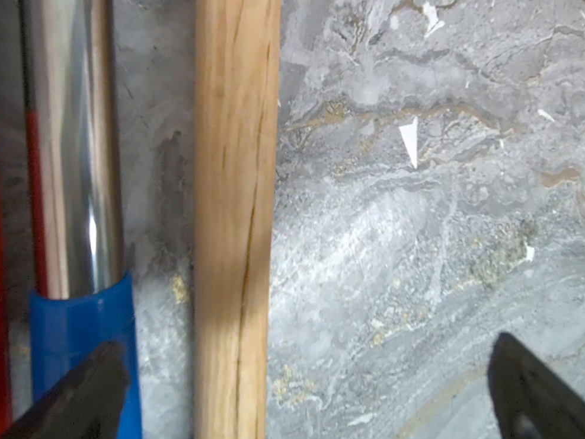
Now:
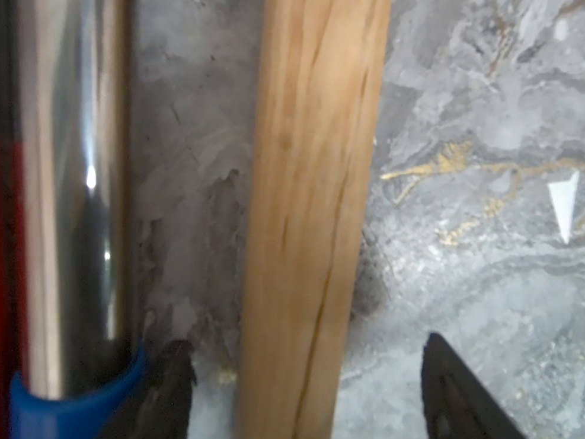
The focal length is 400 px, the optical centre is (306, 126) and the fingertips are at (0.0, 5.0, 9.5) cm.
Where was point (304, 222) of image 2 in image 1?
[236, 148]
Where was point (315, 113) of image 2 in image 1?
[238, 72]
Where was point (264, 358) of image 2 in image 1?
[214, 255]
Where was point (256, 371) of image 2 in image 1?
[209, 267]
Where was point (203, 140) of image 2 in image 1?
[151, 110]
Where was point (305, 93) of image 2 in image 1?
[231, 59]
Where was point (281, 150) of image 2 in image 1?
[217, 100]
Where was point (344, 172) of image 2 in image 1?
[260, 111]
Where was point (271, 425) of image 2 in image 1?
[224, 303]
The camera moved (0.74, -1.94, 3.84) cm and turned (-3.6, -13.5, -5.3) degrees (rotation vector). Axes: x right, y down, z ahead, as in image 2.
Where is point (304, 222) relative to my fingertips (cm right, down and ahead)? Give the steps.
Same point in image 1: (236, 148)
Lens distortion: small
Corrected for the turn = (236, 148) rotated by (3.6, 13.5, 5.3) degrees = (330, 121)
Shift in y = 121 − 222 = -101 px
Pixels from centre = 121 − 126 = -5 px
Depth = (focal length × move down − pixels from centre × move ahead) ÷ shift = (400 × (-1.94) − (-5) × 3.84) ÷ (-101) = (-776 − (-19.2)) ÷ (-101) = -756.8 ÷ (-101) = 7.5 cm
Right of the camera = (x − centre x) × depth ÷ focal length = (304 − 306) × 7.5 ÷ 400 = 0.0 cm
Down from the camera = (y − centre y) × depth ÷ focal length = (222 − 126) × 7.5 ÷ 400 = 1.8 cm
Offset = (right, down, depth) − fingertips = (0.0, 1.8, 7.5) − (0.0, 5.0, 9.5) = (0.0, -3.2, -2.0) cm
Would the fingertips close on that exact spot? no
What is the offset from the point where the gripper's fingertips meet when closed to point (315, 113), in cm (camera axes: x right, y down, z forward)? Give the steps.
Same point in image 1: (238, 72)
Lens distortion: small
Corrected for the turn = (238, 72) rotated by (3.6, 13.5, 5.3) degrees = (339, 45)
Shift in y = 45 − 113 = -68 px
Pixels from centre = 45 − 126 = -81 px
Depth = (focal length × move down − pixels from centre × move ahead) ÷ shift = (400 × (-1.94) − (-81) × 3.84) ÷ (-68) = (-776 − (-311.04)) ÷ (-68) = -464.96 ÷ (-68) = 6.8 cm
Right of the camera = (x − centre x) × depth ÷ focal length = (315 − 306) × 6.8 ÷ 400 = 0.2 cm
Down from the camera = (y − centre y) × depth ÷ focal length = (113 − 126) × 6.8 ÷ 400 = -0.2 cm
Offset = (right, down, depth) − fingertips = (0.2, -0.2, 6.8) − (0.0, 5.0, 9.5) = (0.2, -5.2, -2.7) cm
Would the fingertips close on that exact spot? no
